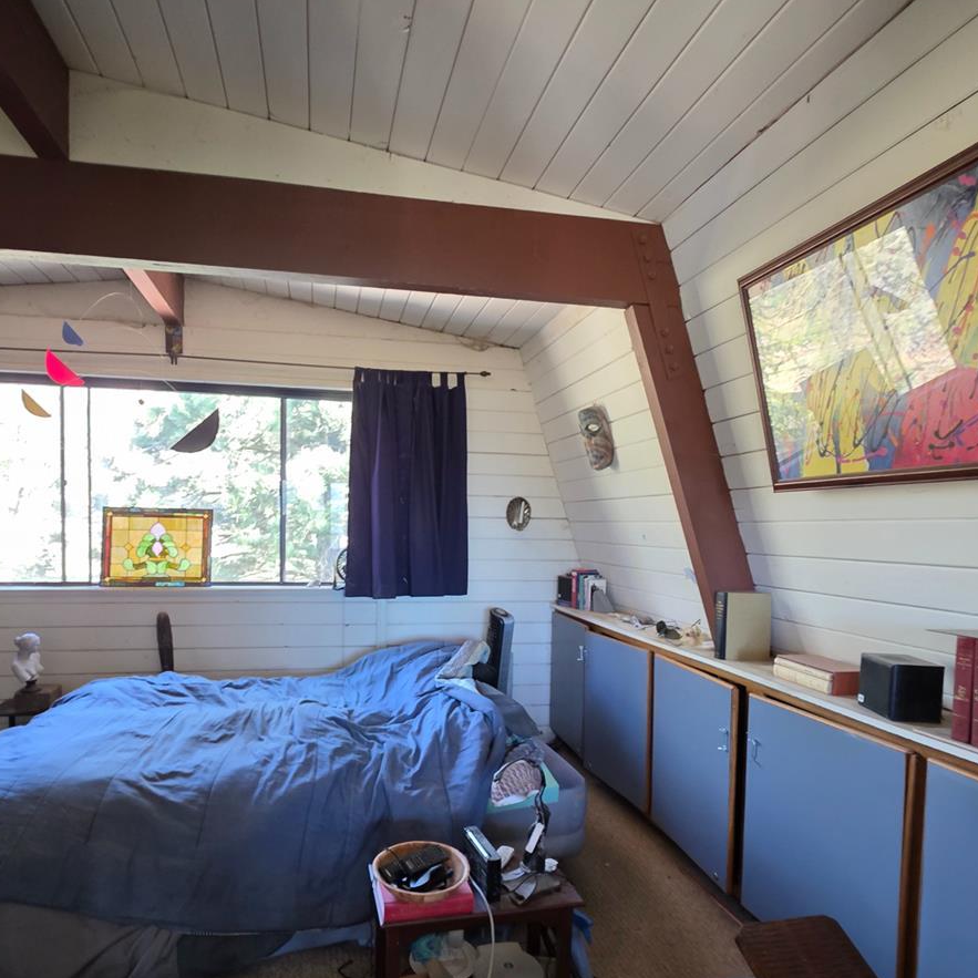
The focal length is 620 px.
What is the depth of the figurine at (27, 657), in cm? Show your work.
Endpoints: (27, 631), (27, 689)
Actual size: about 27.0 cm
Apparent size = 689 - 631 = 58 px
Distance = focal length * actual size / apparent size = 620 * 27.0 / 58 = 288.6 cm
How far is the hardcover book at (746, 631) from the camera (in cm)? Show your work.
Endpoints: (742, 592), (742, 662)
Actual size: about 25.8 cm
Apparent size = 662 - 592 = 70 px
Distance = focal length * actual size / apparent size = 620 * 25.8 / 70 = 228.5 cm
